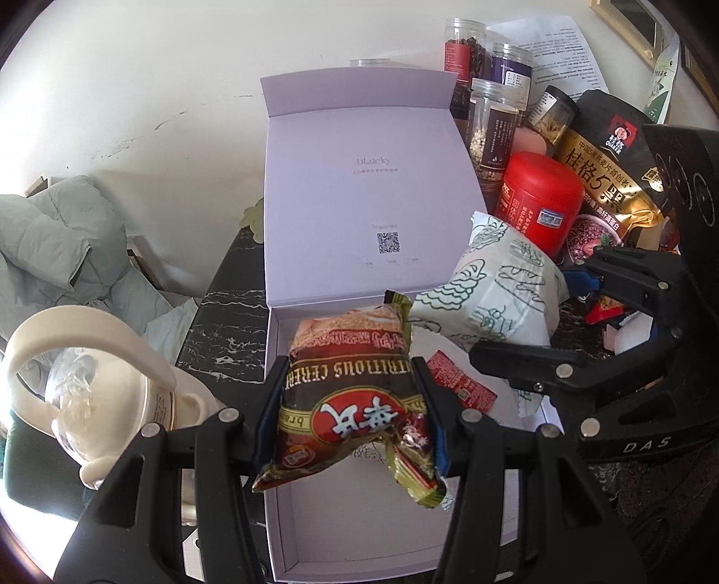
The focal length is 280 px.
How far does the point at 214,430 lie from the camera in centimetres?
6.5

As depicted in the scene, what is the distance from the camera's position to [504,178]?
268mm

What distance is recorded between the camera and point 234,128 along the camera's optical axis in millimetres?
409

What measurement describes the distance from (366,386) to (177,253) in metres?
0.77

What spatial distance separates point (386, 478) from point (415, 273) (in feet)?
0.59

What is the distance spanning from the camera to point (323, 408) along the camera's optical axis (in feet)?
0.25

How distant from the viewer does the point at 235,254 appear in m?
0.38

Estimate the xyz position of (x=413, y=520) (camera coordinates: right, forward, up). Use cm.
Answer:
(5.0, 15.6, -18.5)

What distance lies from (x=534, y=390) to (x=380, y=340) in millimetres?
69

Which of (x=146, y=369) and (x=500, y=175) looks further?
(x=500, y=175)

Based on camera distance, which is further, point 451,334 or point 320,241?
point 320,241

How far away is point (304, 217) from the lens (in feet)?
0.82

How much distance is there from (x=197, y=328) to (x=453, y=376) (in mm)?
288

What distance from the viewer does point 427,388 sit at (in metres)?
0.09

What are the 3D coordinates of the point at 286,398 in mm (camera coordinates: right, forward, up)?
(-21, 84, -36)

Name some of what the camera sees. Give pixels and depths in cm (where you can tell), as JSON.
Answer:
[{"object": "open white gift box", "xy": [315, 530]}, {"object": "dark marble counter", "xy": [225, 324], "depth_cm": 29.8}, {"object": "red canister", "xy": [539, 202], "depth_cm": 22.8}, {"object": "white kettle", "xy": [90, 387]}, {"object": "box lid", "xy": [369, 189], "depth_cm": 25.7}]

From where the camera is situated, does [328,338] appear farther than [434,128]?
No

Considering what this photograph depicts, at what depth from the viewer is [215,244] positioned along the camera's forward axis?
62.3 centimetres
